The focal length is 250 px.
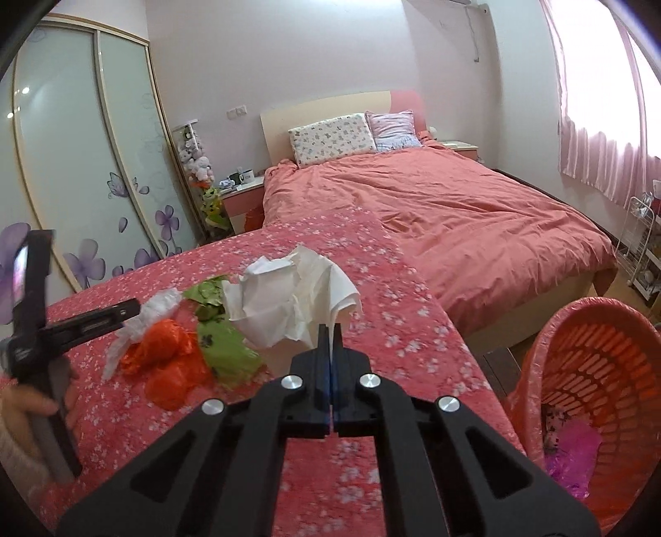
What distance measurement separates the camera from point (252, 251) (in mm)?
385

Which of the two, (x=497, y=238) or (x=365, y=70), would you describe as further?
(x=365, y=70)

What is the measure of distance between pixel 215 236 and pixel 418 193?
1928mm

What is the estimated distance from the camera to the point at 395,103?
1949 millimetres

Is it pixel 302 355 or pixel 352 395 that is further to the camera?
pixel 302 355

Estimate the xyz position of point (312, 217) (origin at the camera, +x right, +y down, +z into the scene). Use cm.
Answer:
(-2.9, -9.2, 44.2)

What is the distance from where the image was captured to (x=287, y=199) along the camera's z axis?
1.37m

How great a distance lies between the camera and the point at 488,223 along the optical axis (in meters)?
0.78

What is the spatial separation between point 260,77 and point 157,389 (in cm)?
243.9

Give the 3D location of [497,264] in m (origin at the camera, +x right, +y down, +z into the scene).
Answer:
(0.461, -0.017, 0.589)

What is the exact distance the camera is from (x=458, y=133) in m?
2.25

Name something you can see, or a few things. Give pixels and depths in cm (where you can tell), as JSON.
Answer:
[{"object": "crumpled white paper tissue", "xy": [289, 298], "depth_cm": 13.8}, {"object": "orange bag", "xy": [165, 359], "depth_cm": 21.0}, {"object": "pink quilt", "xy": [455, 215], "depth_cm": 88.9}, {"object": "clear bag", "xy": [159, 306]}, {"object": "wire rack", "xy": [640, 248]}, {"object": "green bag", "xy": [227, 351], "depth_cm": 20.1}]

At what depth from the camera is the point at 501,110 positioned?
2.00 meters

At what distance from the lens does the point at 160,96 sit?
1576 mm

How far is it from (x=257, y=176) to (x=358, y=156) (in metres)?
0.93

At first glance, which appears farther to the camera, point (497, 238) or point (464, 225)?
point (464, 225)

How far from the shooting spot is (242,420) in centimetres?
6.8

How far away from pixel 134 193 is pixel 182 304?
1.61 metres
